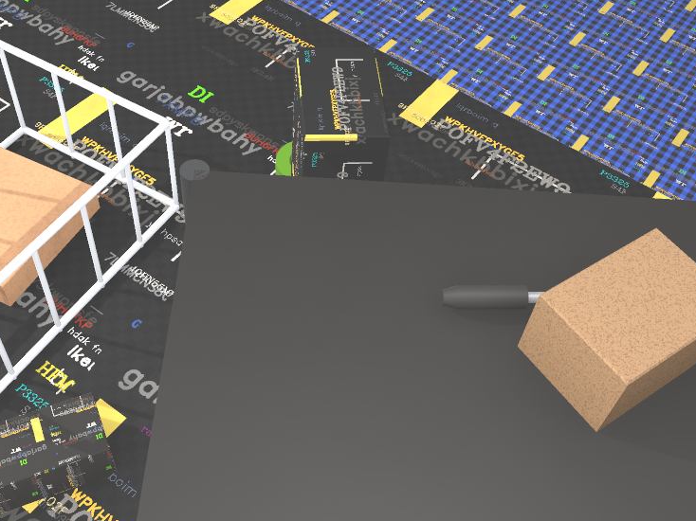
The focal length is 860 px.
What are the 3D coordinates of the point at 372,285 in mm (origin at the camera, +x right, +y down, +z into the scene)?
(12, 12, 417)

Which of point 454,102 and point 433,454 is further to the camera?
point 454,102

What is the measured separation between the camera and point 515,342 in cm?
40.3

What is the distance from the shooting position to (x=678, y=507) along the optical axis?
35.8 cm

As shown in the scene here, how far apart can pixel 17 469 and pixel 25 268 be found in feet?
0.60

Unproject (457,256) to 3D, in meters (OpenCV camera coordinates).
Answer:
(0.055, -0.002, 0.433)

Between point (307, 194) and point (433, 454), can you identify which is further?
point (307, 194)

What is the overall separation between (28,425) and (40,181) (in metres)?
0.24

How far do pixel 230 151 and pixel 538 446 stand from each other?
52.1cm

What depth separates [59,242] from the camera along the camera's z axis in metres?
0.72

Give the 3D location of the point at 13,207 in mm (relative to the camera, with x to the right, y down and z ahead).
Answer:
(-279, -44, 717)

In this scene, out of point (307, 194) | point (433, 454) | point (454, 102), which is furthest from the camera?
point (454, 102)

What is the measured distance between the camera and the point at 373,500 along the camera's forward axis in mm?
349

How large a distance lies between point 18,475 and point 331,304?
0.940 ft

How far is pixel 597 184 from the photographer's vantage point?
82.9 cm

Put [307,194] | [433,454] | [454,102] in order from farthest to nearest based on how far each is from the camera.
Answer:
[454,102] → [307,194] → [433,454]

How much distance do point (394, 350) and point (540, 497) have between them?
3.55 inches

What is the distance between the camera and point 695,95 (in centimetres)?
225.6

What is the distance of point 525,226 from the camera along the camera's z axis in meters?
0.45

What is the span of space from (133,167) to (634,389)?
557 millimetres

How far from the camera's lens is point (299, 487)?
1.148 ft

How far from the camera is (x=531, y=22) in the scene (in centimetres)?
239.9
